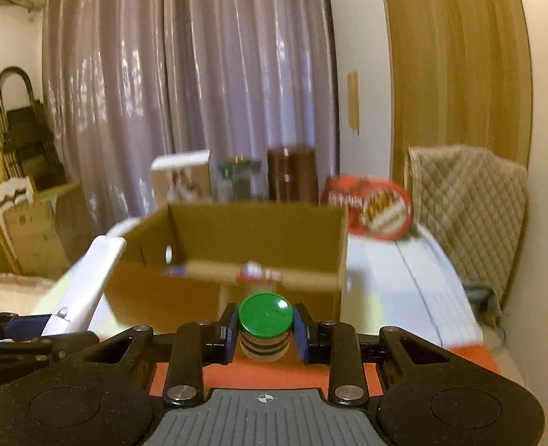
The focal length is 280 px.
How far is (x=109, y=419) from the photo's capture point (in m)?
0.041

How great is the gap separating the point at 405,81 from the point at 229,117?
1047 millimetres

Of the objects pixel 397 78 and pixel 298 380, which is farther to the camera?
pixel 397 78

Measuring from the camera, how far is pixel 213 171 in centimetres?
62.2

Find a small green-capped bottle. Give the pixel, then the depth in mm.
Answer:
(265, 315), 115 mm

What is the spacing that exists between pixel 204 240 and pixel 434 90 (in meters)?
0.644

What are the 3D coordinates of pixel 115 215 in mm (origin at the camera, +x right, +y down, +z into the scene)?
(-1056, -62, 1698)

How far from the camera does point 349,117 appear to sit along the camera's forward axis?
1017 mm

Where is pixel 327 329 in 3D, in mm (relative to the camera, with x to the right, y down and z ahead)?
(19, 36, 93)

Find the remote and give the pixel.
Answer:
[92, 283]

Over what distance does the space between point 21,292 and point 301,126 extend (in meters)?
1.583

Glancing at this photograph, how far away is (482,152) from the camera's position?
0.581 m

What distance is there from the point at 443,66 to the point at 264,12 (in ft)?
3.367

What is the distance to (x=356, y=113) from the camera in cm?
95.7

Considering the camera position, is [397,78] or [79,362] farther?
[397,78]

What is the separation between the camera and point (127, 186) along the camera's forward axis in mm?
1612

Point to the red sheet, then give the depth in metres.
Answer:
(266, 374), 0.311 metres

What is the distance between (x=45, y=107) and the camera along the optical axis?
141.8 centimetres

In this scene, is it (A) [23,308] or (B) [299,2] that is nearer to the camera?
(A) [23,308]

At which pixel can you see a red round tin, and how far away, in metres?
(372, 206), 0.582 metres

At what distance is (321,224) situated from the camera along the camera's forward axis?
452 millimetres
